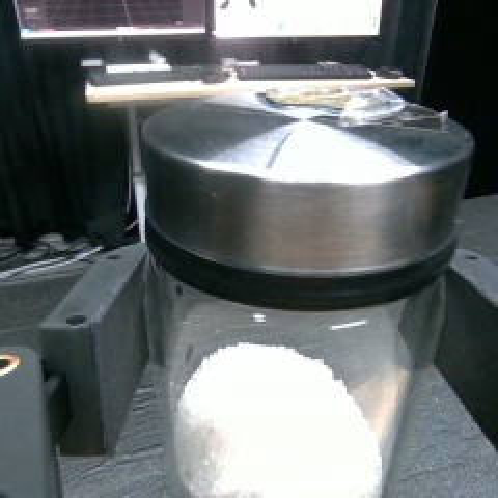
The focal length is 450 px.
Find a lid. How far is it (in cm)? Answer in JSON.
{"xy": [303, 204], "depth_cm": 6.1}
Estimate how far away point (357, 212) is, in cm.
6.2
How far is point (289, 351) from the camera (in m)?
0.070
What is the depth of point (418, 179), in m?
0.063
